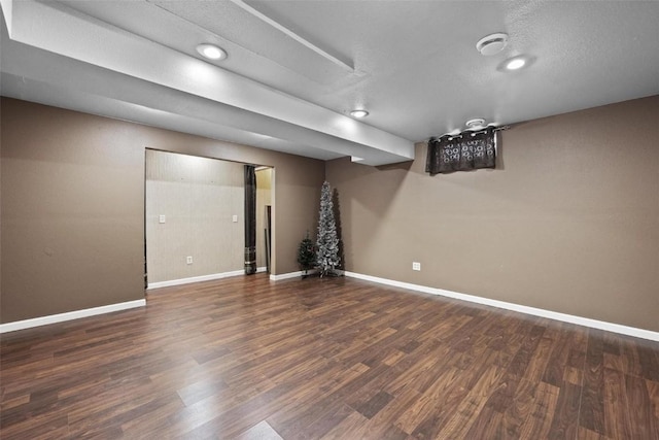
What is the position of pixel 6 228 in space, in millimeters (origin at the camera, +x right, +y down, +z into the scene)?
(-3584, 91, 2936)

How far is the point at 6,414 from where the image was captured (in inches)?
66.9

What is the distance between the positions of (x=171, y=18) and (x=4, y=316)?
3683mm

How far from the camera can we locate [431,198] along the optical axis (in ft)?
14.6

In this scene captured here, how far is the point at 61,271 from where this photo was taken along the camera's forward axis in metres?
3.20

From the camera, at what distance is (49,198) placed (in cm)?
316

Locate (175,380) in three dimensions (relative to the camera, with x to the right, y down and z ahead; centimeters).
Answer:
(-120, 125, 206)

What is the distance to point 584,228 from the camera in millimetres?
3137

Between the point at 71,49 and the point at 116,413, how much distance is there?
7.67ft

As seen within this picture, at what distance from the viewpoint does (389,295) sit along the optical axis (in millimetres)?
4324

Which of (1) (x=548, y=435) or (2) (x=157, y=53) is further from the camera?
(2) (x=157, y=53)

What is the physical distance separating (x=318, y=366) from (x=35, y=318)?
338cm

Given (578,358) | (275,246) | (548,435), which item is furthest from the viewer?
(275,246)

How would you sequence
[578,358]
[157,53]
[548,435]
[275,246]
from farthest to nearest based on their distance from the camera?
[275,246] > [578,358] > [157,53] > [548,435]

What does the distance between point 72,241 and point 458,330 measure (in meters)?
4.75

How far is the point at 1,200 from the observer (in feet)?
9.54

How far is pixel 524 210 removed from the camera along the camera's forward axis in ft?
11.6

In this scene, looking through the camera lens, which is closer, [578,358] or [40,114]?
[578,358]

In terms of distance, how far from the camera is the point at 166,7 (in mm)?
1597

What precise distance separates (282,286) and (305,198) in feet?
6.57

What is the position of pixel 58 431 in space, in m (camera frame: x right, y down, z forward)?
(-1.61, 1.25, 1.57)

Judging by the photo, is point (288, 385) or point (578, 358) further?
point (578, 358)

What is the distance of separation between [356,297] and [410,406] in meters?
2.42
